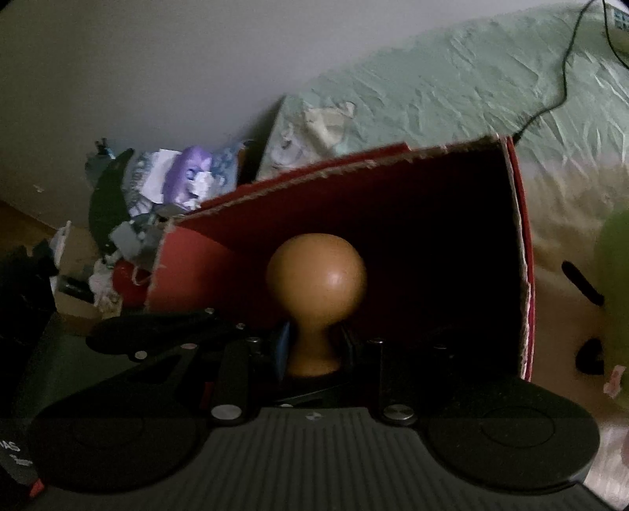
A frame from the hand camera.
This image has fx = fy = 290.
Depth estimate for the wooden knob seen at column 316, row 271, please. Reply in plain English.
About 0.112 meters from the camera.
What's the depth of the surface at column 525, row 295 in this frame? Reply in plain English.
Approximately 0.065 meters.
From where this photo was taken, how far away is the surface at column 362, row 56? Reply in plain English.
Looks like 0.397 meters.
